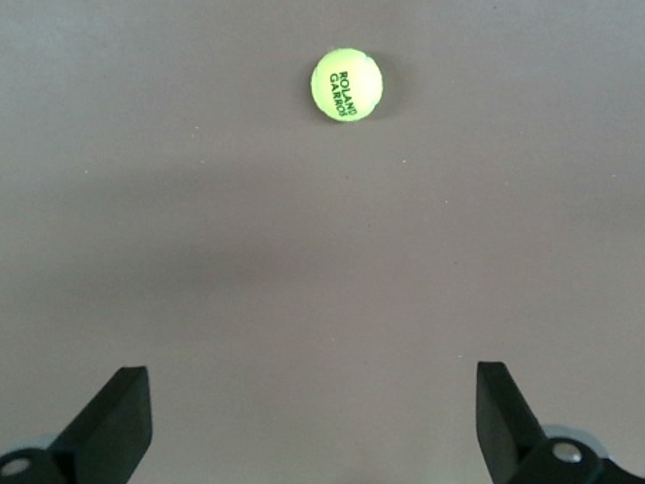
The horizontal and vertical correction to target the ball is 0.01 meters to the right and 0.10 meters up.
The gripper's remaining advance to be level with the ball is 0.36 meters.
